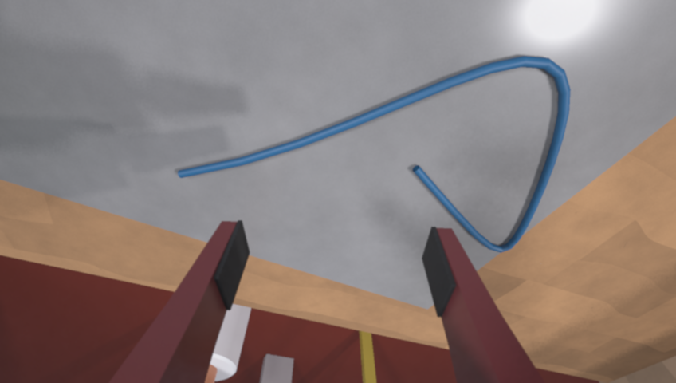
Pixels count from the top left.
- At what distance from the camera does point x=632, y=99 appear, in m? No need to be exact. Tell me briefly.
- The distance from the camera to point x=632, y=99 is 0.19 m.
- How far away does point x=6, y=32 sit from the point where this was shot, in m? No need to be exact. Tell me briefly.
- The z-distance from the camera to point x=6, y=32 is 0.16 m.
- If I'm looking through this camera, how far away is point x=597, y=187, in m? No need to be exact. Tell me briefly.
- The camera sees point x=597, y=187 at a depth of 0.24 m.
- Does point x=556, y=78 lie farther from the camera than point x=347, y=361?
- no
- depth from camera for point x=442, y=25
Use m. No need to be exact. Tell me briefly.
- Measured from the camera, point x=442, y=25 is 0.16 m away.
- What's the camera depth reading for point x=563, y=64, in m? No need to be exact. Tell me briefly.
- The distance from the camera to point x=563, y=64 is 0.18 m.
